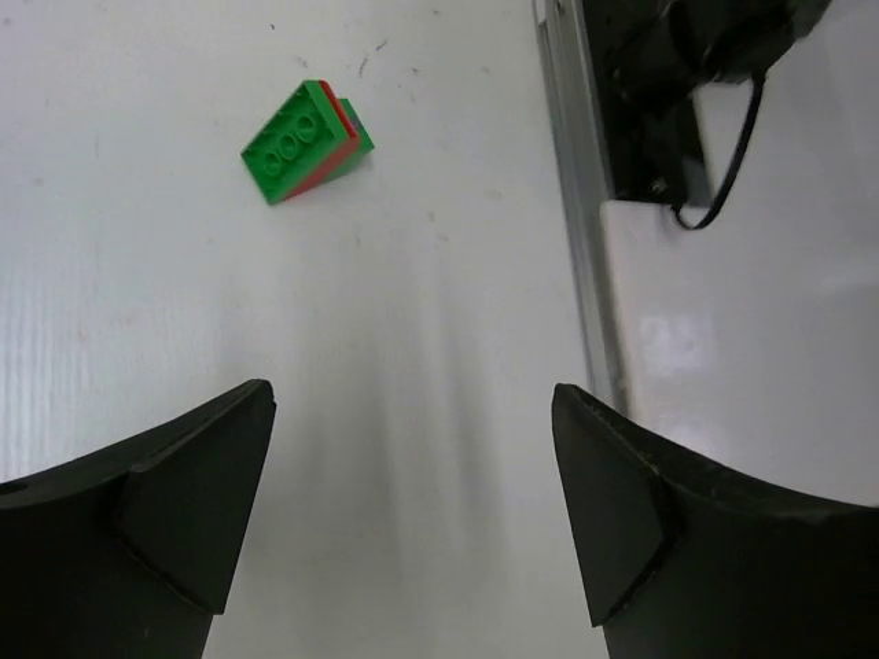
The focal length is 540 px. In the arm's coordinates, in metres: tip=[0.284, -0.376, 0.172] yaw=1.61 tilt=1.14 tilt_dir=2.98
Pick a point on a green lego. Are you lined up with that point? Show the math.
Green lego: pixel (304, 133)
Where the gripper would land, going straight down: (303, 420)
Offset right in the image ≈ -0.017 m
Offset up in the image ≈ 0.140 m
Image right, in the arm's axes = (cos(yaw), sin(yaw)) = (cos(1.61), sin(1.61)) = (-0.039, 0.999)
Image up, in the arm's axes = (-sin(yaw), cos(yaw)) = (-0.999, -0.039)
Move = offset right · image right + offset up · image up = -0.017 · (-0.039, 0.999) + 0.140 · (-0.999, -0.039) = (-0.139, -0.022) m
New position = tip + move = (0.284, -0.376) + (-0.139, -0.022) = (0.145, -0.398) m
Length of the move = √((-0.139)² + (-0.022)²) = 0.141 m
Lined up (within 0.02 m)? 0.141 ≥ 0.02, so no
